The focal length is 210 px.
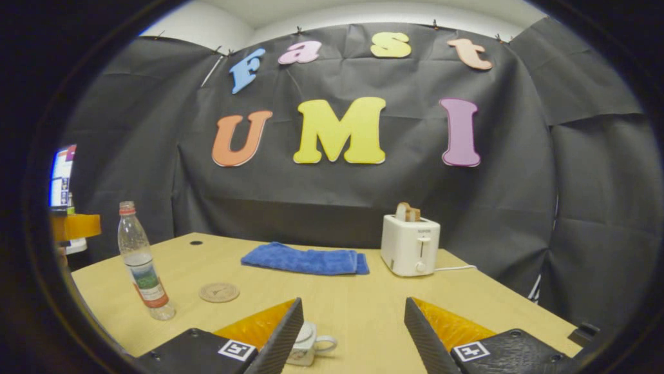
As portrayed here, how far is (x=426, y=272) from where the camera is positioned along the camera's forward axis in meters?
0.485

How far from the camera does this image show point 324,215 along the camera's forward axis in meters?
0.806

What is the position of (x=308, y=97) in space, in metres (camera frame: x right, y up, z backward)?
(-0.106, 0.445, -0.850)

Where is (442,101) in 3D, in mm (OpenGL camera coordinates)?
(407, 401, -690)

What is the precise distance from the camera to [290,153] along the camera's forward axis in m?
0.845

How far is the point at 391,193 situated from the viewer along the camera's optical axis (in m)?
0.745

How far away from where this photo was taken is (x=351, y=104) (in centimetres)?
79.9

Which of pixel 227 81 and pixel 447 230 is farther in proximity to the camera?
pixel 227 81

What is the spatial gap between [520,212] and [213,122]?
1406 mm

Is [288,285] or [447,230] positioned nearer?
[288,285]

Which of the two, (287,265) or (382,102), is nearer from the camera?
(287,265)

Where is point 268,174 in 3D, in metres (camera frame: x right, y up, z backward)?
(-0.259, 0.067, -0.852)

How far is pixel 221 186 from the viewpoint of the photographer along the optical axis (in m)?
0.866

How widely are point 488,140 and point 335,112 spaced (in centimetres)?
60.4

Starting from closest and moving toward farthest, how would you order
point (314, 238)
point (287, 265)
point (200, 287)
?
point (200, 287)
point (287, 265)
point (314, 238)

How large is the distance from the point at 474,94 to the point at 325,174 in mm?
716

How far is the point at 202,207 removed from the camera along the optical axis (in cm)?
89.9

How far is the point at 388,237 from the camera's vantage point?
63.0 cm

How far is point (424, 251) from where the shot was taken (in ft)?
1.593

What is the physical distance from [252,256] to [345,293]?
32.6 cm

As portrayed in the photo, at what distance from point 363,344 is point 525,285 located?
81.5 centimetres

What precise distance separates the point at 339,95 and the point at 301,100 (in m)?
0.164

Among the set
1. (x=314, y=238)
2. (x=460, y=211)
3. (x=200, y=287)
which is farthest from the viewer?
(x=314, y=238)
